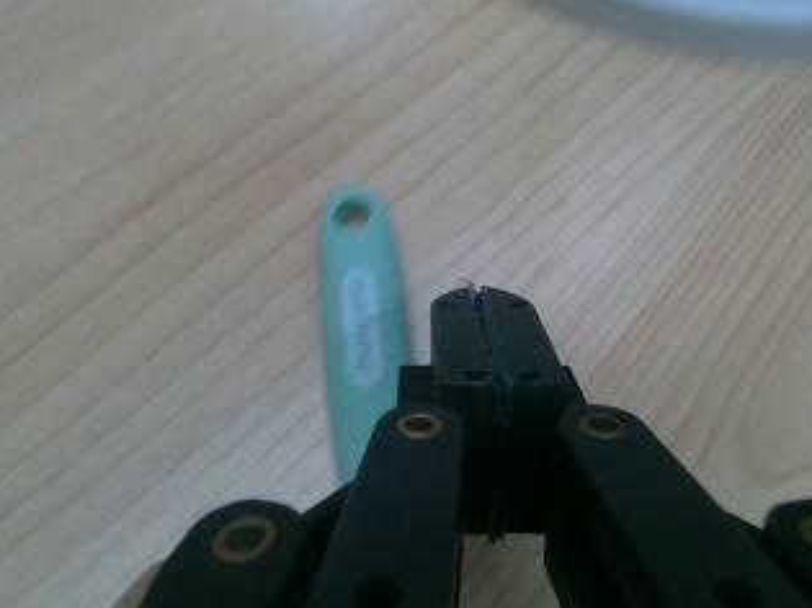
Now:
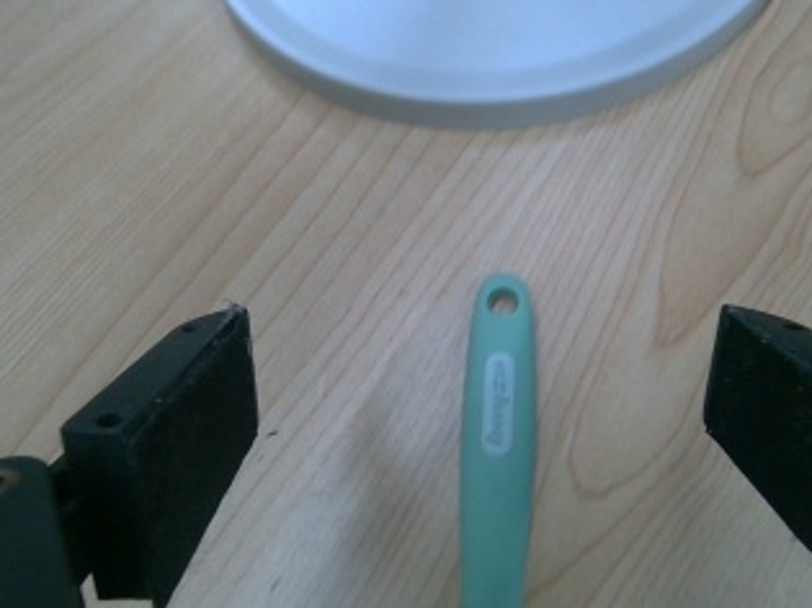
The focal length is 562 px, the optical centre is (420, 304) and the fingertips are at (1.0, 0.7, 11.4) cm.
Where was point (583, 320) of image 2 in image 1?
[772, 277]
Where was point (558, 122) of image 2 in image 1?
[766, 57]
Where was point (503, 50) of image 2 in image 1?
out of view
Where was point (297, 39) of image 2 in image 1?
out of view
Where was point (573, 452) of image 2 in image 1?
[746, 422]
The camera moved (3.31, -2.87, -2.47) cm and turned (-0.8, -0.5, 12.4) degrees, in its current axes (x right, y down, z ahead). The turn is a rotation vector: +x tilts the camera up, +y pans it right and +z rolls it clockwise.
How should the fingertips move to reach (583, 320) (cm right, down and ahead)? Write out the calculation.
In image 1: (772, 277)
Lens distortion: small
With the camera's turn undone = (772, 277) rotated by (0.8, 0.5, -12.4) degrees = (764, 193)
Disparity in x = 764 - 583 = 181 px
Pixels from centre = 764 - 420 = 344 px
Depth = (focal length * move right - pixels from centre * move ahead) / disparity = (562 * 3.31 - 344 * (-2.47)) / 181 = (1860.22 - (-849.68)) / 181 = 2709.9 / 181 = 15.0 cm
Right of the camera = (x - centre x) * depth / focal length = (583 - 420) * 15.0 / 562 = 4.4 cm
Down from the camera = (y - centre y) * depth / focal length = (320 - 304) * 15.0 / 562 = 0.4 cm
From the fingertips = (right, down, depth) - fingertips = (4.4, 0.4, 15.0) - (1.0, 0.7, 11.4) = (3.4, -0.3, 3.6) cm
Would the fingertips close on that exact spot? no
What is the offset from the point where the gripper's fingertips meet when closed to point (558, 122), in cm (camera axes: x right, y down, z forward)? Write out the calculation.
In image 1: (766, 57)
Lens distortion: small
With the camera's turn undone = (766, 57) rotated by (0.8, 0.5, -12.4) degrees = (712, -24)
Disparity in x = 712 - 558 = 154 px
Pixels from centre = 712 - 420 = 292 px
Depth = (focal length * move right - pixels from centre * move ahead) / disparity = (562 * 3.31 - 292 * (-2.47)) / 154 = (1860.22 - (-721.24)) / 154 = 2581.46 / 154 = 16.8 cm
Right of the camera = (x - centre x) * depth / focal length = (558 - 420) * 16.8 / 562 = 4.1 cm
Down from the camera = (y - centre y) * depth / focal length = (122 - 304) * 16.8 / 562 = -5.4 cm
From the fingertips = (right, down, depth) - fingertips = (4.1, -5.4, 16.8) - (1.0, 0.7, 11.4) = (3.1, -6.1, 5.4) cm
Would the fingertips close on that exact spot? no
